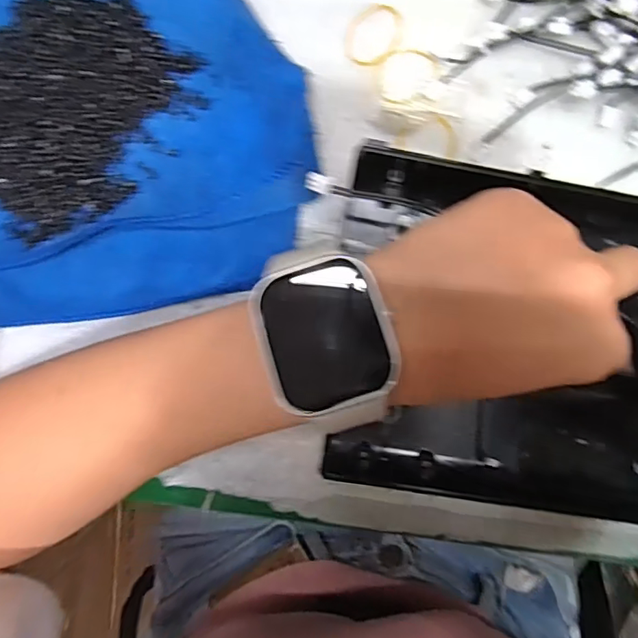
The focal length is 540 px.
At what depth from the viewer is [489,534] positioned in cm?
29.1

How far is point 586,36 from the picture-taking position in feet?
0.82

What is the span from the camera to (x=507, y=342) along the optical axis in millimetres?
181

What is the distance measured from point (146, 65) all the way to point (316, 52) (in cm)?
8.6

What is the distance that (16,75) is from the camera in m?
0.26

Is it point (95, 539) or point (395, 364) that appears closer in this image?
point (395, 364)

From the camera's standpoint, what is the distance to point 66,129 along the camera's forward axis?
0.864ft

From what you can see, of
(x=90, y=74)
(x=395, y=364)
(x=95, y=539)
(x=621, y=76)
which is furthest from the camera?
(x=95, y=539)

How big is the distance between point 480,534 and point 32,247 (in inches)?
10.75

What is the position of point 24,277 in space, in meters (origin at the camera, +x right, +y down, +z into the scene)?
(-0.152, -0.024, 0.281)

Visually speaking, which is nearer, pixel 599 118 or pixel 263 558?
pixel 599 118

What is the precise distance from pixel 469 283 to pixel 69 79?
0.22 metres

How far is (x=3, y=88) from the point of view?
0.861ft

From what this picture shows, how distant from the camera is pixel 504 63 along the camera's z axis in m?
0.26

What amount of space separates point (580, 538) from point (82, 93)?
0.33 meters

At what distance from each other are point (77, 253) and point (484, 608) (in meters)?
0.35

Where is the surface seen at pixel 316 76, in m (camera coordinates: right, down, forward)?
(-0.001, -0.126, 0.264)

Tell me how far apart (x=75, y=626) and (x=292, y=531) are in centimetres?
47.2

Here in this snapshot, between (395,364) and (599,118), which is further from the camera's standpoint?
(599,118)

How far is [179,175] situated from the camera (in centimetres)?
26.9

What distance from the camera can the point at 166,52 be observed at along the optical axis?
261mm

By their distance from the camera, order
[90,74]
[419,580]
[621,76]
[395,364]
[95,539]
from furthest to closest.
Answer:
[95,539]
[419,580]
[90,74]
[621,76]
[395,364]

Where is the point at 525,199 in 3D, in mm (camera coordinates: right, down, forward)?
(76, -45, 192)
